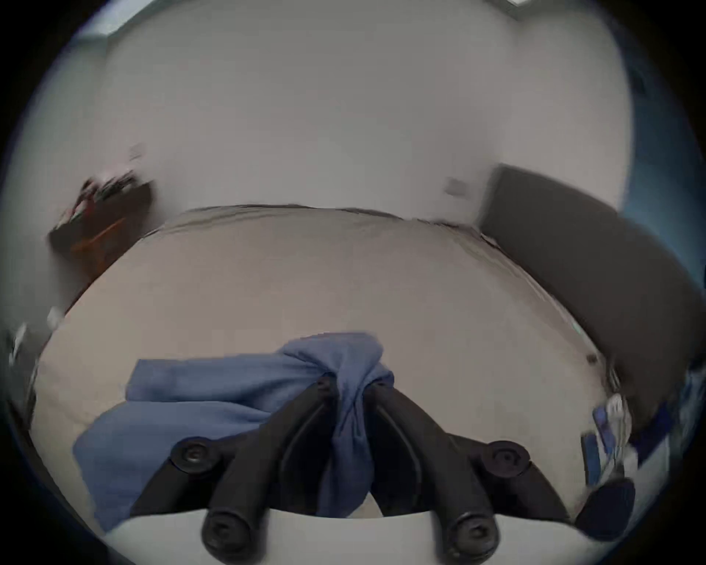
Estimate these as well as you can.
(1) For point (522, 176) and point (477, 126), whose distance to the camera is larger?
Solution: Point (477, 126)
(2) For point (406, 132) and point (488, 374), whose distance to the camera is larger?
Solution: Point (406, 132)
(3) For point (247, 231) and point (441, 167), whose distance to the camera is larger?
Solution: Point (441, 167)
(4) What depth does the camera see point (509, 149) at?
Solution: Roughly 78.1 cm
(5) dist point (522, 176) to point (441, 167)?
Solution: Roughly 55.5 cm
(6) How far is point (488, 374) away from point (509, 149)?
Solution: Roughly 117.5 cm
